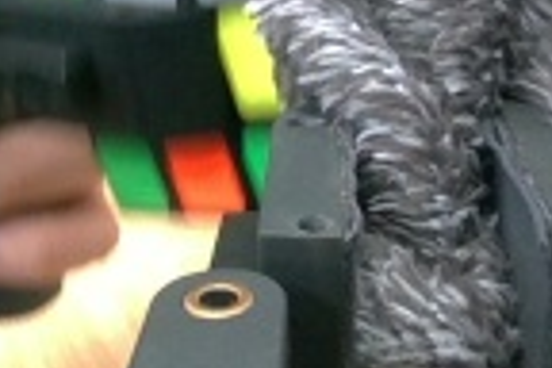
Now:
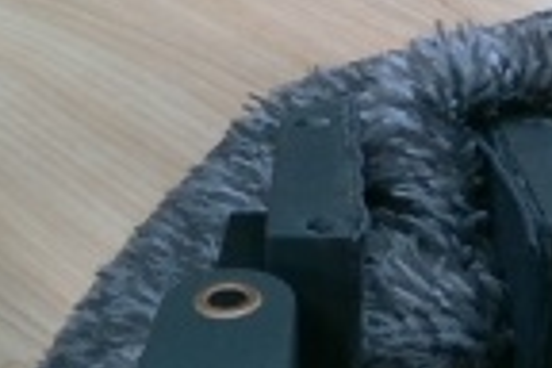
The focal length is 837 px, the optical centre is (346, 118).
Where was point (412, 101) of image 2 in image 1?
moved
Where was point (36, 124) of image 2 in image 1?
hidden
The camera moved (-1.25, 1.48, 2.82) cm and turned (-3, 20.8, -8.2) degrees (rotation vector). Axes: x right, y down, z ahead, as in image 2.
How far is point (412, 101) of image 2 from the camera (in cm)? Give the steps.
Same point in image 1: it moved, so can't triangulate
Depth ≈ 9.8 cm
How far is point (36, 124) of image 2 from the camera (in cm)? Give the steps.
Same point in image 1: hidden, so can't triangulate
Depth ≈ 29.9 cm
